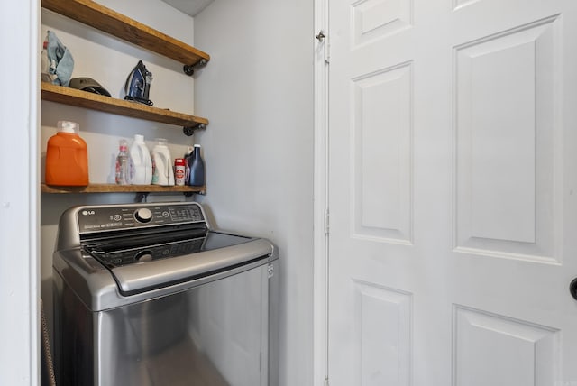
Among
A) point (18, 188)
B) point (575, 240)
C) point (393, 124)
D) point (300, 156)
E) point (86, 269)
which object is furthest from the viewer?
point (300, 156)

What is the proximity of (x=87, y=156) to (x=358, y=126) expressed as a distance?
1.28 meters

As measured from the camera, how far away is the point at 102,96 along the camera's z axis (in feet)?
4.29

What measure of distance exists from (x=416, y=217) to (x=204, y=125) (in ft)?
4.74

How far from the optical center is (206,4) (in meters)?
1.79

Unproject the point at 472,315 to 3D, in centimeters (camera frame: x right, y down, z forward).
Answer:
(58, 39, 86)

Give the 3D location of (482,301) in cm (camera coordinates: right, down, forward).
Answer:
(60, 33, 84)

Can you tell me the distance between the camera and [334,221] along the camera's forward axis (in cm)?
120

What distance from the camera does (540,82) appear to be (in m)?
0.75

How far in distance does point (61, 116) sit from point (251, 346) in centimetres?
144

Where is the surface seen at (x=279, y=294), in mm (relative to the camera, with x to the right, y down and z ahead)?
(-48, 515, 1379)

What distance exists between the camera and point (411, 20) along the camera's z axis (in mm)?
973

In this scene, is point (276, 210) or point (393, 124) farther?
point (276, 210)

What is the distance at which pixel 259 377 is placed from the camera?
3.91 feet

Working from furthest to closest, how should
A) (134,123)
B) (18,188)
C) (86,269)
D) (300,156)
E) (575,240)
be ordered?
(134,123) > (300,156) > (86,269) > (575,240) > (18,188)

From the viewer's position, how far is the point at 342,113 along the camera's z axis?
117 cm

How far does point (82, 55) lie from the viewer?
143cm

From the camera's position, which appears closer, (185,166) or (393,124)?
(393,124)

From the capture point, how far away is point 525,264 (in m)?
0.77

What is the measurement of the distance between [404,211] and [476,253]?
0.25m

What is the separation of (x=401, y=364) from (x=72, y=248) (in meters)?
1.34

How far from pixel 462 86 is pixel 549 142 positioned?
0.94 feet

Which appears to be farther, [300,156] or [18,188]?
[300,156]
